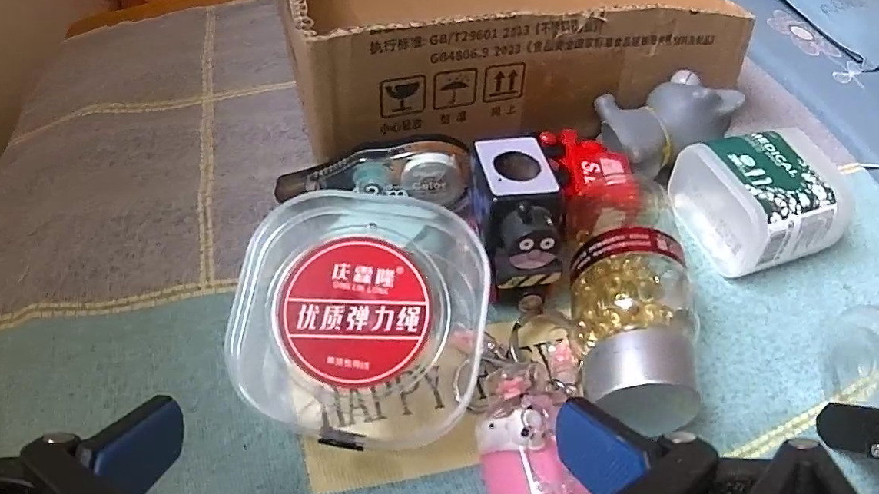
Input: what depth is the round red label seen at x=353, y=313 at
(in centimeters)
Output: Approximately 15.7 centimeters.
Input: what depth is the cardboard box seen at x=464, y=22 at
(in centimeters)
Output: Approximately 21.5 centimeters.
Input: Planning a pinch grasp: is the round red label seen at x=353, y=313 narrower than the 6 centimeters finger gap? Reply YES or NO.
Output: YES.
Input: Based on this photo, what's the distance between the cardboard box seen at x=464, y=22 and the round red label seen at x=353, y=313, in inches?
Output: Approximately 5.2 inches.
